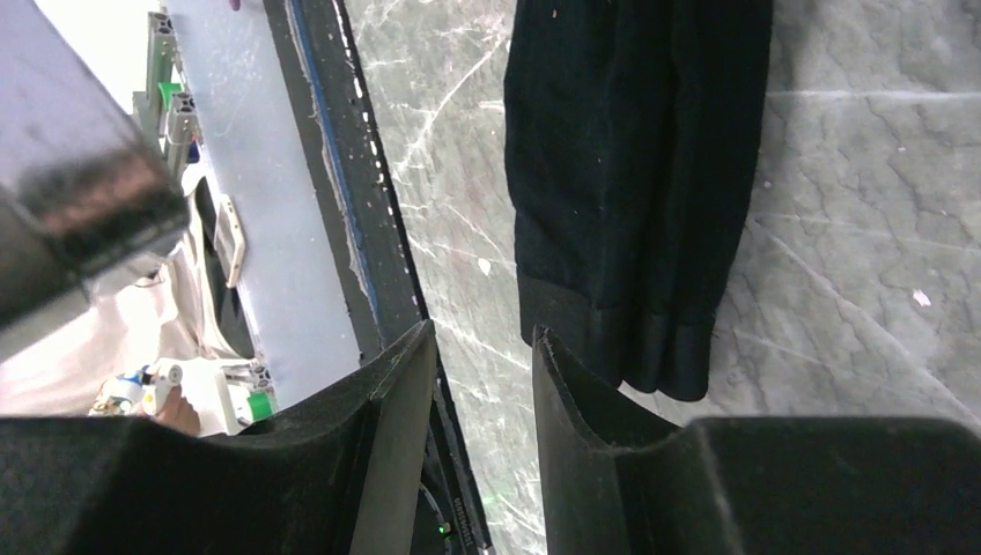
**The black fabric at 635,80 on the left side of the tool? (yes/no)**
no

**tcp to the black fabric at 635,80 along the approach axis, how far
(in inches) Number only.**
1.9

